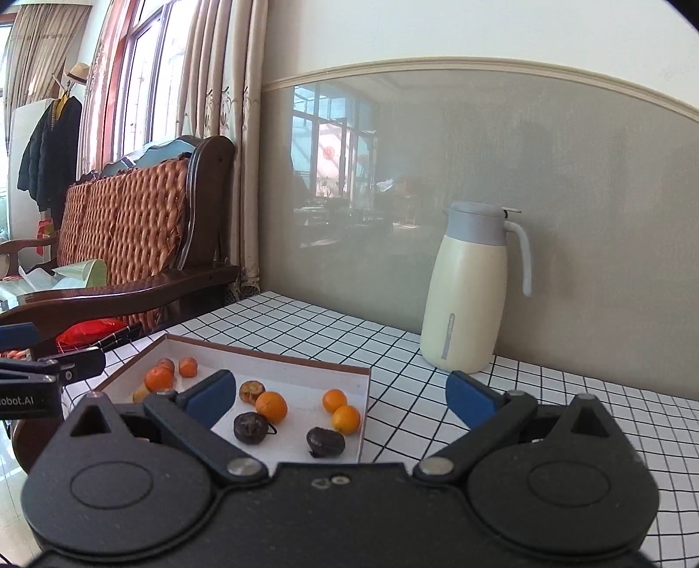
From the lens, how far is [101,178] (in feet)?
3.61

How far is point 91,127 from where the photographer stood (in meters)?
1.32

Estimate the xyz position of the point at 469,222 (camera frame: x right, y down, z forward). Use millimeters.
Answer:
(189, -108, 448)

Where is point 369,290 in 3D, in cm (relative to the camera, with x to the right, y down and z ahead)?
(6.2, -1.1, 71.5)

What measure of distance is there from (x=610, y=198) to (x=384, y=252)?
475 mm

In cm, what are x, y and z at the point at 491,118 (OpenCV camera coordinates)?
(27.7, -32.7, 49.0)

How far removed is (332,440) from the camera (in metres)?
0.32

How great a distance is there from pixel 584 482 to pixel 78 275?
4.276 feet

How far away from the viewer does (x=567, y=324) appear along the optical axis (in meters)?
0.50

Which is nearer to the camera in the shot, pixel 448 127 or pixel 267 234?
pixel 448 127

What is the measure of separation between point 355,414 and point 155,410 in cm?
31.5

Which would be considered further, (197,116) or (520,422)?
(197,116)

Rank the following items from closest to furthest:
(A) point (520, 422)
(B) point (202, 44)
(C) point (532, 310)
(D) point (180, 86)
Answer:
1. (A) point (520, 422)
2. (C) point (532, 310)
3. (B) point (202, 44)
4. (D) point (180, 86)

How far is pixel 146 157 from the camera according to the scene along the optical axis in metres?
0.90

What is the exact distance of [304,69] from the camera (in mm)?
673

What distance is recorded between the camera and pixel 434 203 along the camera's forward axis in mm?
594

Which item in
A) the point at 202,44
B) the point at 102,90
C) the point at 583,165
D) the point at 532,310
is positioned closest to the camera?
the point at 583,165

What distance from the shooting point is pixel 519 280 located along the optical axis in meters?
0.54

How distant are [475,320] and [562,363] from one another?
248 millimetres

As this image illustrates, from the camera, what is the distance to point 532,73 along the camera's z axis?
0.42m

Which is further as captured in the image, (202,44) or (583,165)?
(202,44)

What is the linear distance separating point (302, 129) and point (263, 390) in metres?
0.60

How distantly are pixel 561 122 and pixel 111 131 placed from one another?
2240 millimetres
